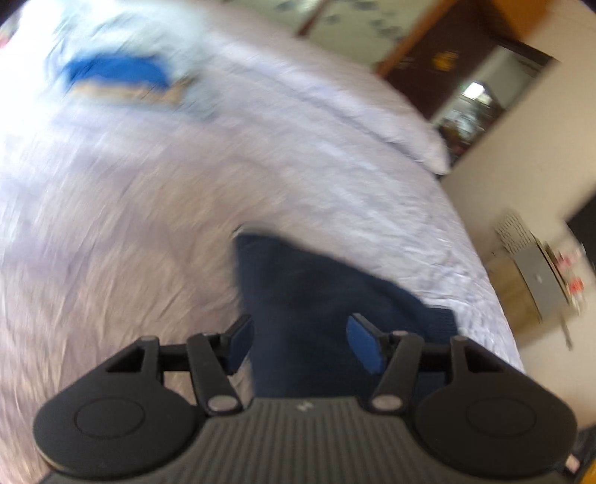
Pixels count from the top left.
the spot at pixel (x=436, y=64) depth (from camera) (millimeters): 1911
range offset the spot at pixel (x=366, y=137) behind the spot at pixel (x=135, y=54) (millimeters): 617
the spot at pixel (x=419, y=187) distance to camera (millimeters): 886
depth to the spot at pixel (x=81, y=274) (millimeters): 180
